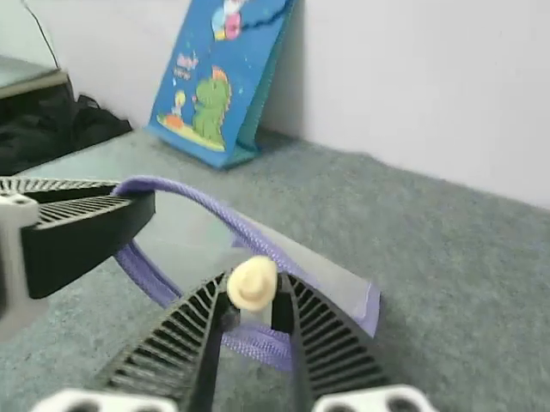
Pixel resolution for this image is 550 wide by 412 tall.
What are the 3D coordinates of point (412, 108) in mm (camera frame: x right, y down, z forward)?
(157, -119, 471)

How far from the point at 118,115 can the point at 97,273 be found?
799 millimetres

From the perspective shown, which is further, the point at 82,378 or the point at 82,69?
the point at 82,69

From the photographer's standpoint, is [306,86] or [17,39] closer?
[306,86]

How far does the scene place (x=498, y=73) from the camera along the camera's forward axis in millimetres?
394

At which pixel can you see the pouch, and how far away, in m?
(335, 287), 0.333 m

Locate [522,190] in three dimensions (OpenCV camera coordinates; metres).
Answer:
(0.264, -0.017, 0.429)

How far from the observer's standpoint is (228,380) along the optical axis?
271 mm

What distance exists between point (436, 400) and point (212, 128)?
430 mm

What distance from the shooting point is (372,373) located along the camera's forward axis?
0.08 meters

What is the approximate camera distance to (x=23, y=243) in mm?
127

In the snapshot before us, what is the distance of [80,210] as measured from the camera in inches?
6.08

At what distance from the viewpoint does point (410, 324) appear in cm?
30.1

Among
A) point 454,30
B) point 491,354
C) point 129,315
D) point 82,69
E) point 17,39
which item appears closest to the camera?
point 491,354

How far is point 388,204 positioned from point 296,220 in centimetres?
10.7

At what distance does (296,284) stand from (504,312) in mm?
257

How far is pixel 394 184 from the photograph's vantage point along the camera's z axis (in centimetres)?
47.7

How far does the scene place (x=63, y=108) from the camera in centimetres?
100.0

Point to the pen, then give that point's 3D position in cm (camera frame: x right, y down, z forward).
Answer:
[253,284], at (-0.9, 2.4, 11.9)
